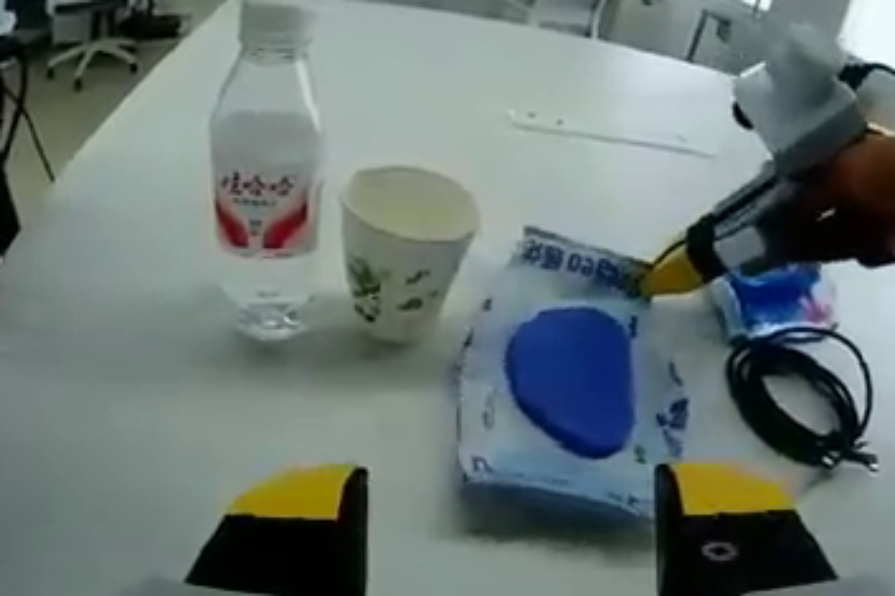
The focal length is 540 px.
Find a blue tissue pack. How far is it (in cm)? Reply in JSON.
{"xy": [561, 353], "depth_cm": 30.2}
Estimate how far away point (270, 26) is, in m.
0.188
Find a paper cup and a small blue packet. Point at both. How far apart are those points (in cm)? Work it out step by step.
Paper cup: pixel (409, 216), depth ≈ 28.6 cm
Small blue packet: pixel (556, 272), depth ≈ 36.5 cm
Difference in the image plane ≈ 9.3 cm
Depth difference = 36.5 - 28.6 = 7.9 cm
Distance = sqrt(difference in the image plane^2 + depth difference^2) = sqrt(9.3^2 + 7.9^2) = 12.2 cm
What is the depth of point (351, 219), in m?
0.251
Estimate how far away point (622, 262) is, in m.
0.367
